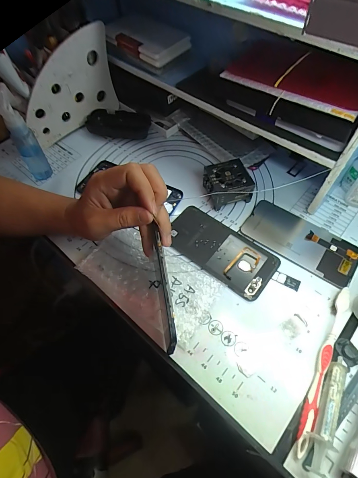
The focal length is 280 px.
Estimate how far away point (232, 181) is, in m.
0.389
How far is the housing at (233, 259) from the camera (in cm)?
37.0
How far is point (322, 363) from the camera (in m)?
0.284
